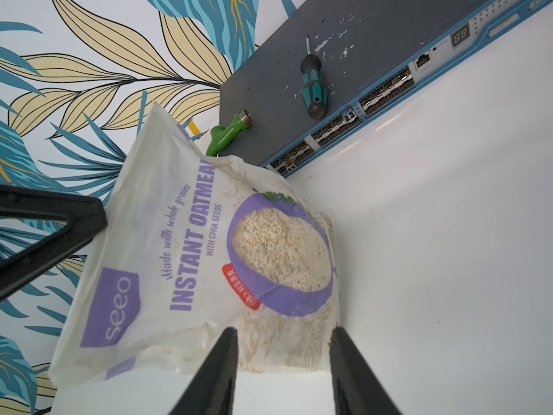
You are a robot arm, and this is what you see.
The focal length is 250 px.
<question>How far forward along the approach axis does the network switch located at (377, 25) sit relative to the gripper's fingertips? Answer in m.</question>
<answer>Still 0.300 metres.</answer>
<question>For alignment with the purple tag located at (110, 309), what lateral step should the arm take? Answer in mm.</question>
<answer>81 millimetres to the left or so.</answer>
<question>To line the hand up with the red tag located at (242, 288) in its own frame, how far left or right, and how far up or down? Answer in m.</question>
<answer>The sideways and vertical offset from the gripper's axis to the red tag located at (242, 288) is 0.026 metres to the left and 0.031 metres down.</answer>
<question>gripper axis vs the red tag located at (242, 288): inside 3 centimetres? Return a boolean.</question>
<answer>False</answer>
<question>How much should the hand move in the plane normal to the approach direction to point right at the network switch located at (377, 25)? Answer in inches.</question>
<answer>Move the gripper 4.4 inches to the right and 4.9 inches up.</answer>
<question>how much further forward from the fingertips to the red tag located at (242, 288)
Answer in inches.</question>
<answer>Around 2.2 inches forward.</answer>
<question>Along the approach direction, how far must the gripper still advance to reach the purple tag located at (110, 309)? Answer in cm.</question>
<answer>2.0 centimetres ahead.</answer>
